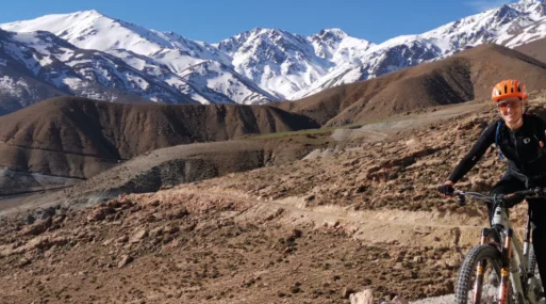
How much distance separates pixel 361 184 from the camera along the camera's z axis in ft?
78.7

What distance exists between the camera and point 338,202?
77.1ft

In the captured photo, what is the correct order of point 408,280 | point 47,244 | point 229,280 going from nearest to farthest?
point 408,280 < point 229,280 < point 47,244

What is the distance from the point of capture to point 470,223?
1767 cm

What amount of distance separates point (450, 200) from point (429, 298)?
8503 millimetres

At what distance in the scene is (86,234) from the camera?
102 ft

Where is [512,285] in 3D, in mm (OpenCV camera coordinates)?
(2317, 1285, 5865)

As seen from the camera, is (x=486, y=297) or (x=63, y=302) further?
(x=63, y=302)

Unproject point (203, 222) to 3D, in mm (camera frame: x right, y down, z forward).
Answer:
(-3088, 3133, 27285)

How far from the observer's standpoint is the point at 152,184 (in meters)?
75.3

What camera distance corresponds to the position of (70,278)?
2536cm

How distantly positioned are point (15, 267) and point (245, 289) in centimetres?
1842

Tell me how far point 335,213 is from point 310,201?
2387mm

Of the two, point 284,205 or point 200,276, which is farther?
point 284,205

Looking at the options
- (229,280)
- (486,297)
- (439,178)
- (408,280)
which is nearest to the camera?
(486,297)

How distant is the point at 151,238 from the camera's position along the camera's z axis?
2699 centimetres

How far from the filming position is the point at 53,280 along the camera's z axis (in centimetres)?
2631

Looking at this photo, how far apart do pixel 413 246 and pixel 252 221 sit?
31.8 feet

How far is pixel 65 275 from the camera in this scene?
85.7ft

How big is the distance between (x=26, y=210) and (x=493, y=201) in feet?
254

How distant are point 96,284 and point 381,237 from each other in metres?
11.4

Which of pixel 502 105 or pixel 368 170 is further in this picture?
pixel 368 170

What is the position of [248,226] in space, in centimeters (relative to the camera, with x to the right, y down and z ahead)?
(-99, 303, 2481)
